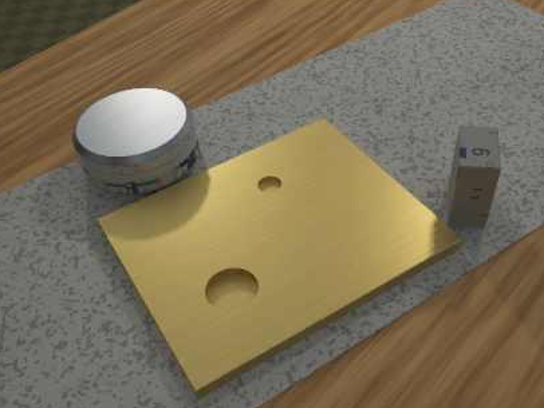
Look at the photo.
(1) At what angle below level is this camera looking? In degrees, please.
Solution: 45
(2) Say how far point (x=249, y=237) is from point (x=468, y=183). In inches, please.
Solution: 5.3
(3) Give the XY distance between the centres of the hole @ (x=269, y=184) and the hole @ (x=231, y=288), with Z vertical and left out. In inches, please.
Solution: 3.5
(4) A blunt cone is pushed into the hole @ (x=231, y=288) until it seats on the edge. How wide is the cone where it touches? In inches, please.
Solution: 1.2
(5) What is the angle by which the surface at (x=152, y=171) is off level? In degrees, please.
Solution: 90
